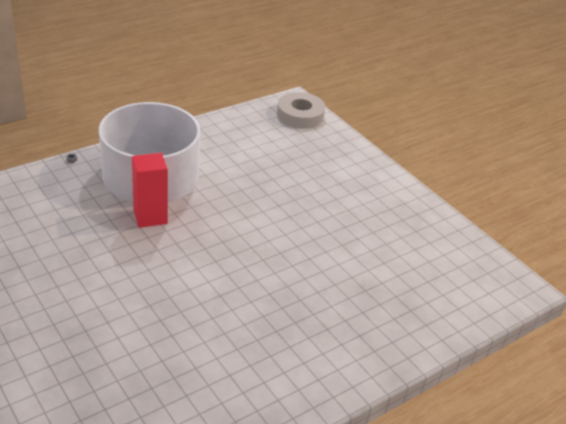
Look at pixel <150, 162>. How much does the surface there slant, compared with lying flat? 0°
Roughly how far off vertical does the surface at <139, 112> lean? 0°
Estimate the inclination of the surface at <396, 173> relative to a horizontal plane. 0°
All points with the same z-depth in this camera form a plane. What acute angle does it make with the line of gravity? 39°
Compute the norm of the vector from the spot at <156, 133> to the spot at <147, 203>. 0.166 metres
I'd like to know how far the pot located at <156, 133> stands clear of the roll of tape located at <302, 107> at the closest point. 0.167 metres
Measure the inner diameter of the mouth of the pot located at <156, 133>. 0.119 metres
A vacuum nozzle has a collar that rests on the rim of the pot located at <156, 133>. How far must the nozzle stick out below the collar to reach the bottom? 0.066 metres
